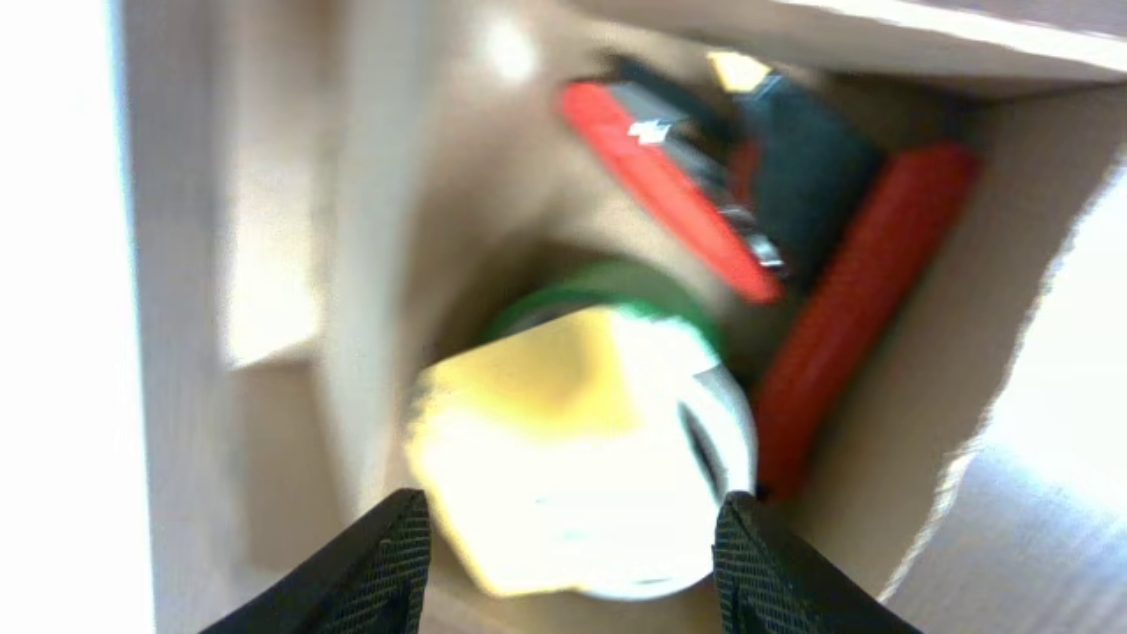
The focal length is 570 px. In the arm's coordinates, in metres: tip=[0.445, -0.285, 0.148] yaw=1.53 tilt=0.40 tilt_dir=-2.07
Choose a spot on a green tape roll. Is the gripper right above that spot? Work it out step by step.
Green tape roll: at (620, 282)
Where the gripper would land: (633, 406)
Error right in the image: about -0.027 m
Error up in the image: about 0.010 m
Image right, in the arm's axes = (cos(yaw), sin(yaw)) = (cos(1.53), sin(1.53)) = (0.041, 0.999)
Image up, in the arm's axes = (-sin(yaw), cos(yaw)) = (-0.999, 0.041)
Move = error right * image right + error up * image up = -0.027 * (0.041, 0.999) + 0.010 * (-0.999, 0.041) = (-0.011, -0.027) m
Goal = tip + move = (0.445, -0.285) + (-0.011, -0.027) = (0.434, -0.312) m
Length of the move = sqrt((-0.011)^2 + (-0.027)^2) = 0.029 m
Lined up (within 0.02 m)? 0.029 >= 0.02, so no
